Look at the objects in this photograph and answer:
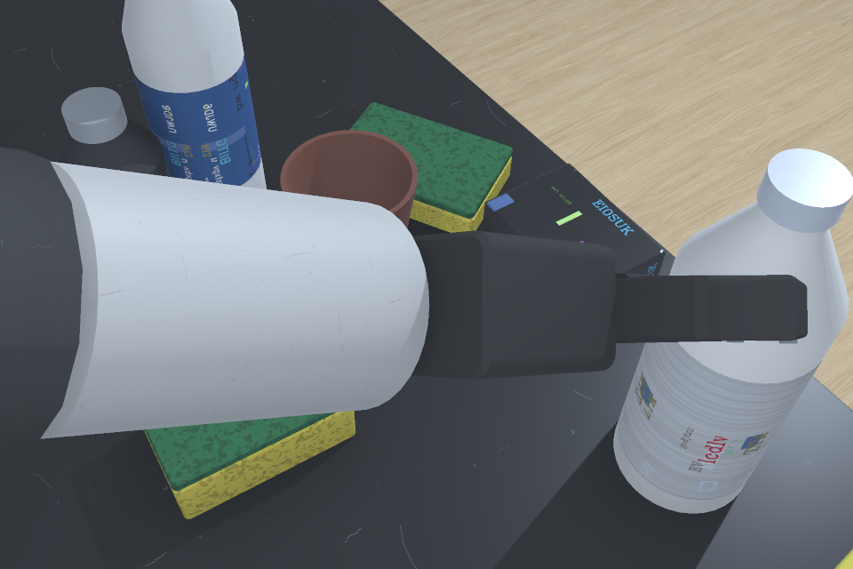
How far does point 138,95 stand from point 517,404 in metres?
0.363

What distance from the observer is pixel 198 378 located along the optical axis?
15.0 centimetres

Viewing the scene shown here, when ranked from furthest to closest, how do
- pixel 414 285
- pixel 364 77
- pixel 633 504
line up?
1. pixel 364 77
2. pixel 633 504
3. pixel 414 285

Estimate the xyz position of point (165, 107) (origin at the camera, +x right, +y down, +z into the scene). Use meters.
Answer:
(-0.139, -0.095, 0.481)

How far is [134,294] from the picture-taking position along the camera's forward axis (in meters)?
0.138

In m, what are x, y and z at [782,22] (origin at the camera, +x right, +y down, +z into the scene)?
(0.728, -0.535, 1.843)

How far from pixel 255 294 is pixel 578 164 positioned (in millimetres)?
1454

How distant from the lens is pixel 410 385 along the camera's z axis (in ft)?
1.625

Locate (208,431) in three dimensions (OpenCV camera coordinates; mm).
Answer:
(-105, 71, 433)

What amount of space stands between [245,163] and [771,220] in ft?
1.022

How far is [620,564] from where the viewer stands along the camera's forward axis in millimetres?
433

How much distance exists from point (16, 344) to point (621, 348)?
42.4 cm

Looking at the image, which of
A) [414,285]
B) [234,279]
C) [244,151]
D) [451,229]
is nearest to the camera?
[234,279]

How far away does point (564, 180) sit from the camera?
55.9 cm

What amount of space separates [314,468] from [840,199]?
279 millimetres

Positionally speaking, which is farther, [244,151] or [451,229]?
[451,229]

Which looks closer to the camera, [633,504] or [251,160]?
[633,504]

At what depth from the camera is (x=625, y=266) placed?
0.515m

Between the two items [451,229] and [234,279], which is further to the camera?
[451,229]

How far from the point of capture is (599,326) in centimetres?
20.5

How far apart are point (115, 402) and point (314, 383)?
0.128 ft

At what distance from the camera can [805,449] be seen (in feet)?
1.556

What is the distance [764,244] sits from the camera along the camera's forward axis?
0.332 metres
